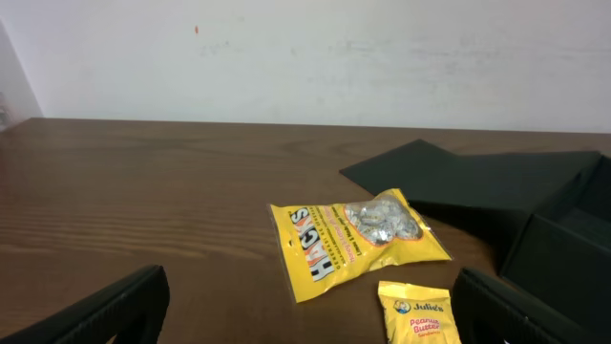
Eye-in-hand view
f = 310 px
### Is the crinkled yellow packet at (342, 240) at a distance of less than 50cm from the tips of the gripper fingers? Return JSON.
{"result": true}

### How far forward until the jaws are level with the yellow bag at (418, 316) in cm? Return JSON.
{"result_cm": 9.7}

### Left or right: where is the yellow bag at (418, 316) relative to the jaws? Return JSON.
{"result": "right"}

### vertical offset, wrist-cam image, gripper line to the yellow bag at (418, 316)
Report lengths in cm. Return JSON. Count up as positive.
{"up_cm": -13.7}

